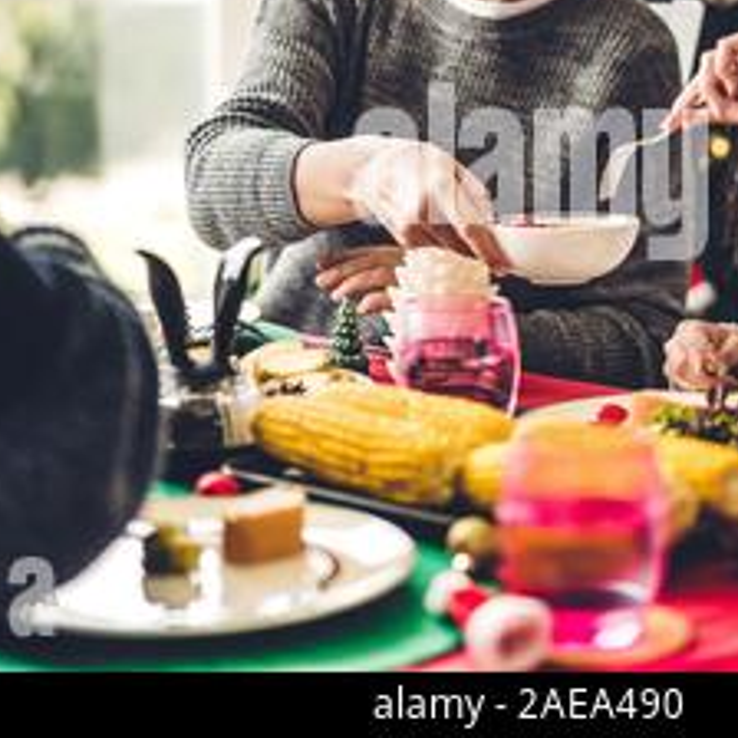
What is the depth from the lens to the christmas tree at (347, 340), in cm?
171.2
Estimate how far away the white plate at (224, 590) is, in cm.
113.7
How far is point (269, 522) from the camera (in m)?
1.174
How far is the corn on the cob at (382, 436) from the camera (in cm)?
132.6
